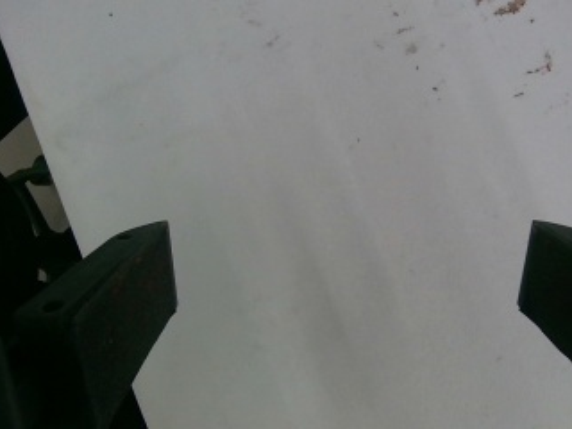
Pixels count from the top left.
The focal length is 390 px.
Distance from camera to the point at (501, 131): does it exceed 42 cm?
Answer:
no
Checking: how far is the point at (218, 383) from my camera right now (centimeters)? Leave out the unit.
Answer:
18.5
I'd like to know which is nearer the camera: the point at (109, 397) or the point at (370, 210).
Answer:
point at (109, 397)
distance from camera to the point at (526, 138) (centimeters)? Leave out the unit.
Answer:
18.1
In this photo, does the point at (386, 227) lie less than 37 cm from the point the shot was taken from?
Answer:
yes
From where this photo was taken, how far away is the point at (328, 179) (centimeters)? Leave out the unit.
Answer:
18.6
